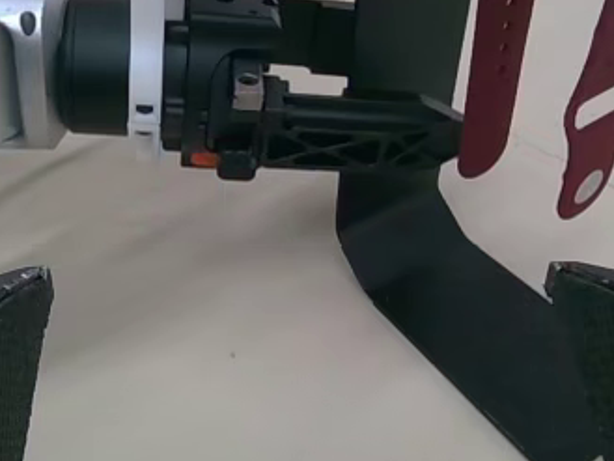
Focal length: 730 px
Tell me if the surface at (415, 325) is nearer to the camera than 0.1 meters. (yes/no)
no

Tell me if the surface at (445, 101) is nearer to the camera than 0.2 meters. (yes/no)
no

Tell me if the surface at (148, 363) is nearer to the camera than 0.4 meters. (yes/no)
yes

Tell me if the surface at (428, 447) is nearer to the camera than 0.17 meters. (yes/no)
no

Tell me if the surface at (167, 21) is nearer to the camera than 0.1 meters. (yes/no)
no

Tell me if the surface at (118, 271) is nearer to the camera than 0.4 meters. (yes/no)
yes

